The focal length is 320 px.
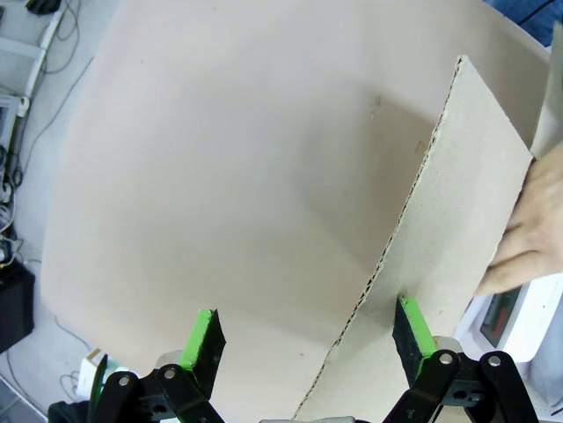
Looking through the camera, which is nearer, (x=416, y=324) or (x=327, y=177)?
(x=416, y=324)

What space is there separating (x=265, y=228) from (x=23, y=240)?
68.75 inches

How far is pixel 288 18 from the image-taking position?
27.4 centimetres

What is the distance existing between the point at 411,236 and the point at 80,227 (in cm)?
37.4

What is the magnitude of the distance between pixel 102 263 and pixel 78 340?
1562 mm

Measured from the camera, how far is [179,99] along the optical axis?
0.990ft

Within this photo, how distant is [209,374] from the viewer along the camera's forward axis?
0.120m

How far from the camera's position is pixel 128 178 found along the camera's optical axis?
0.324 m

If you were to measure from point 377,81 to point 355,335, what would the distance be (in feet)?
0.772

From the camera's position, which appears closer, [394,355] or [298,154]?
[394,355]

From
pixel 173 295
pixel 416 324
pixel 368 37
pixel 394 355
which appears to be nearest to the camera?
pixel 416 324

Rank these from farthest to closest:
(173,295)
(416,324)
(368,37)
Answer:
(173,295), (368,37), (416,324)

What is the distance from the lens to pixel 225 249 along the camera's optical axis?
0.322m

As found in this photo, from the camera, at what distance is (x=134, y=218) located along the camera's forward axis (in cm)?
33.1

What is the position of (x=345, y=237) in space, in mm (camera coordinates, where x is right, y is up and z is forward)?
(62, -20, 305)

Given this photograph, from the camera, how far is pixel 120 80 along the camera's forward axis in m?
0.306

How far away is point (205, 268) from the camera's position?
1.080 ft

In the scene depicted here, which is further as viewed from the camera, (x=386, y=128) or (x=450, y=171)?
(x=386, y=128)

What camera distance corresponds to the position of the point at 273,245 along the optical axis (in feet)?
1.034

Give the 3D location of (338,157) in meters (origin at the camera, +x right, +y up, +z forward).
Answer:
(0.053, 0.055, 0.292)

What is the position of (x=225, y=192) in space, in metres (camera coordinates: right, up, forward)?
(-0.055, 0.023, 0.312)

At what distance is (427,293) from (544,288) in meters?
0.145

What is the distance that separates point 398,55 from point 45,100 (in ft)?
5.332
